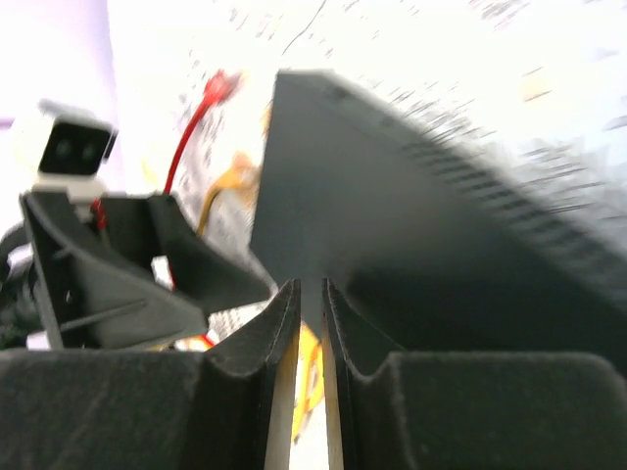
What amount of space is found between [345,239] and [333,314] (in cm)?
4.4

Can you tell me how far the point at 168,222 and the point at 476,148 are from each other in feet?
0.72

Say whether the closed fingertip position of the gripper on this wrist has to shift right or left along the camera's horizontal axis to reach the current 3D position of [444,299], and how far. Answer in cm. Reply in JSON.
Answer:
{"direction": "right", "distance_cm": 3.9}

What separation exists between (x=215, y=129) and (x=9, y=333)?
205mm

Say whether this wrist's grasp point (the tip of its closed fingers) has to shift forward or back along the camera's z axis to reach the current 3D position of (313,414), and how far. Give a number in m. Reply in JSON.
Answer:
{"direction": "forward", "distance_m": 0.098}

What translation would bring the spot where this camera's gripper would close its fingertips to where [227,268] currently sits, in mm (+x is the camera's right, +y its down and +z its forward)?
(-57, 1, 111)

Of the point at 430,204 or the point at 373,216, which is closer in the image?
the point at 430,204

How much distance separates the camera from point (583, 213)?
0.10 m

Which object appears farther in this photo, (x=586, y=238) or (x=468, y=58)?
(x=468, y=58)

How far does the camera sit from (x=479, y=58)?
11.5cm

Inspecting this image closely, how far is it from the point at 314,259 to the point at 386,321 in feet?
0.14

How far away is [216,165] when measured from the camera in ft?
0.96

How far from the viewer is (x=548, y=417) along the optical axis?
0.03 m

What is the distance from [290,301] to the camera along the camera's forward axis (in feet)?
0.40

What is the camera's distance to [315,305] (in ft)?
0.56

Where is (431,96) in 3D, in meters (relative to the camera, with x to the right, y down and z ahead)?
(0.040, -0.049, 0.131)

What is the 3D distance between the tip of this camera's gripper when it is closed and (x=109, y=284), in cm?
12.3

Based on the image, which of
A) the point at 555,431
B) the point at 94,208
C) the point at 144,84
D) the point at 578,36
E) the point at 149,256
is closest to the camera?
the point at 555,431

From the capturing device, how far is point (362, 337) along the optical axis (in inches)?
3.51

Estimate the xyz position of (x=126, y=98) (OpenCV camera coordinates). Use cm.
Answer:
(-23.6, -17.8, 48.2)

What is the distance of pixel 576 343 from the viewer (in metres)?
0.08

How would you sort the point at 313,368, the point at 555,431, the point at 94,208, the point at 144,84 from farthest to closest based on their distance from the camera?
the point at 144,84
the point at 94,208
the point at 313,368
the point at 555,431

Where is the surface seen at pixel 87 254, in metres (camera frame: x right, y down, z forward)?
(-0.119, 0.008, 0.200)

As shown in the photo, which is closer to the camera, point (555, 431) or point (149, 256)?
point (555, 431)

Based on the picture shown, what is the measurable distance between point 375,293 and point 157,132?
0.35 metres

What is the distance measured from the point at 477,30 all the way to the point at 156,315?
187mm

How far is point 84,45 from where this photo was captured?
51.0 centimetres
